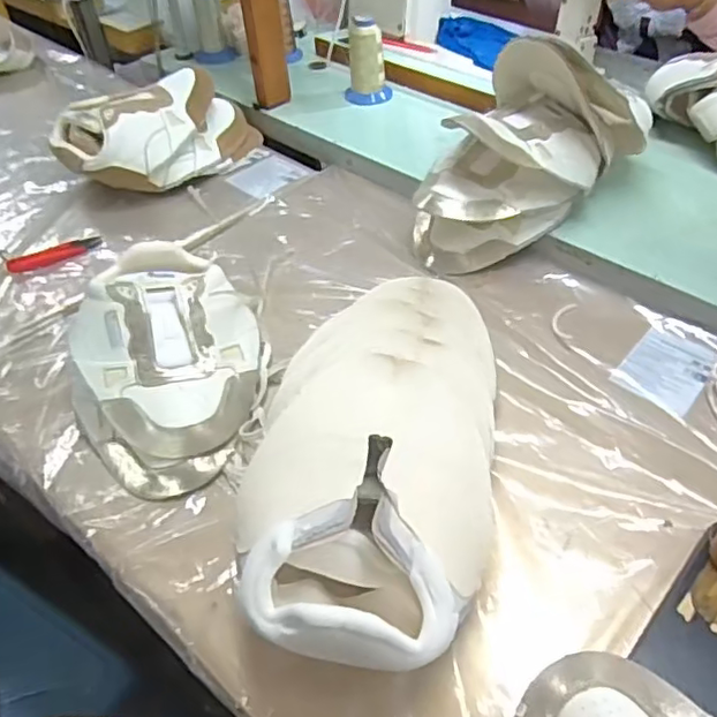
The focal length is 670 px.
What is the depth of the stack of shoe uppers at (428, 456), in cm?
54.3
